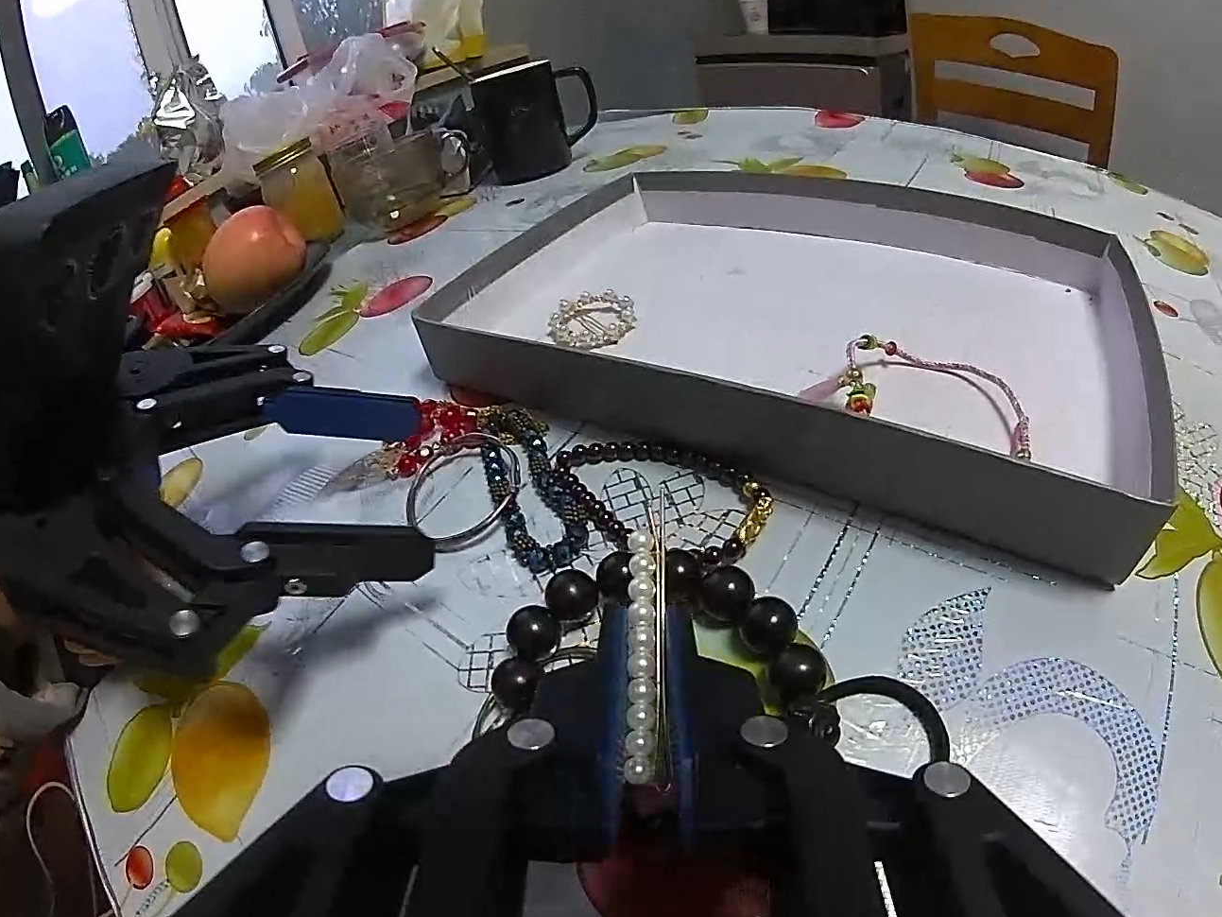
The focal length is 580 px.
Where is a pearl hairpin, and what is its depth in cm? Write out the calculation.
Location: (576, 323)
Endpoints: (549, 328), (634, 313)
Span in the image = sqrt((634 - 549)**2 + (328 - 313)**2) = 86 px
Real span ~ 4.2 cm
Distance = focal length * real span / span in the image = 580 * 4.2 / 86 = 28.3 cm
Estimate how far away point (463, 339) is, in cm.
22.2
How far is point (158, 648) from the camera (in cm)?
9.6
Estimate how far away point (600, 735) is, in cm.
8.1
